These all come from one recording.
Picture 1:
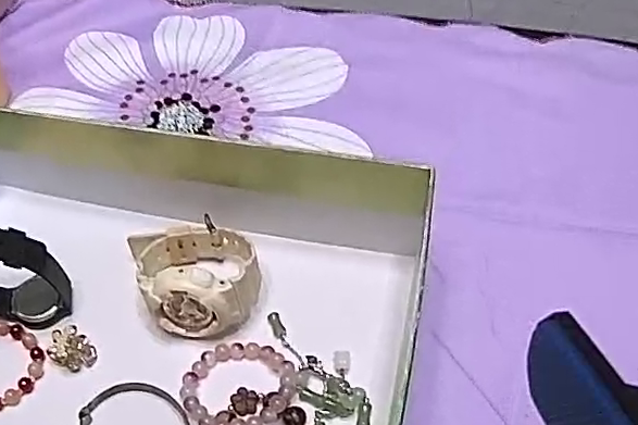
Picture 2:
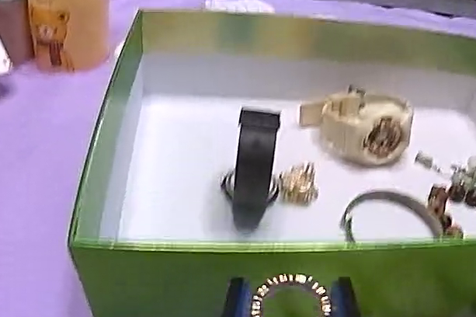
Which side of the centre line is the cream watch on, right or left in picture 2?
Right
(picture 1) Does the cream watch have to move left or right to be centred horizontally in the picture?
Right
